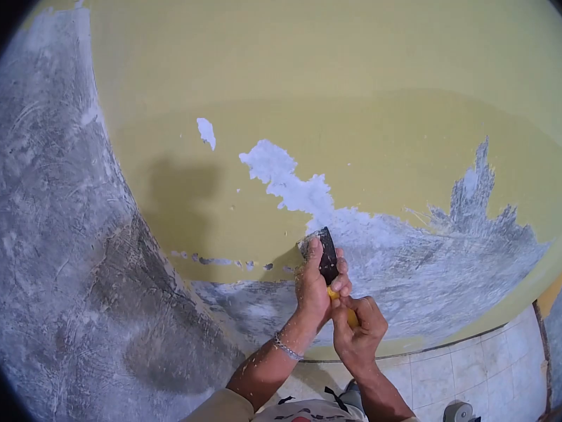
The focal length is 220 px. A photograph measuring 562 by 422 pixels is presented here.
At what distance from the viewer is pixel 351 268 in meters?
0.410

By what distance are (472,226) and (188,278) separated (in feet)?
2.227

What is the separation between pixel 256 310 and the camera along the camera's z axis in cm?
60.7

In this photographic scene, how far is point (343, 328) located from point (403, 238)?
19.2 cm

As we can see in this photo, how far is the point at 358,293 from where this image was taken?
0.477m

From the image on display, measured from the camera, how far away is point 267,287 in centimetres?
49.7

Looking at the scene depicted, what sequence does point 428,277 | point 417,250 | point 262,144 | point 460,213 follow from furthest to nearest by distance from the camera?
point 428,277 → point 417,250 → point 460,213 → point 262,144

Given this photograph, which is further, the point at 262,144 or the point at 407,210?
the point at 407,210

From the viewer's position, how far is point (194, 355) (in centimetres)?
55.0

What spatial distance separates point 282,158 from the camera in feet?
0.879

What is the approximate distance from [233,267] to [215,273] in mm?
69

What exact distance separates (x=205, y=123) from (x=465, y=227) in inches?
18.82

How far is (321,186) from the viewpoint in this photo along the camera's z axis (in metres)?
0.291

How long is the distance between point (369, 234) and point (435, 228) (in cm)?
13.1

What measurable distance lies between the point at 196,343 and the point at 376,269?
0.602 meters

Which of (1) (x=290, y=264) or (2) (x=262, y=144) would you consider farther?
(1) (x=290, y=264)

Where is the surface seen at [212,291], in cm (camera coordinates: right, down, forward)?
(-19.3, 22.0, 54.9)

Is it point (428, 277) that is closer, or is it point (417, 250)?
point (417, 250)

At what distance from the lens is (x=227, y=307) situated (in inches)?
24.59

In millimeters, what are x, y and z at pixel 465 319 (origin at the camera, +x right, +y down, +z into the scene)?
(933, 558, 691)

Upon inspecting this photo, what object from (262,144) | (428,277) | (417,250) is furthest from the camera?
(428,277)

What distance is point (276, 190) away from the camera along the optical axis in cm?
30.1

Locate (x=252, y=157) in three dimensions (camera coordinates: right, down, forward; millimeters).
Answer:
(-37, -69, 271)
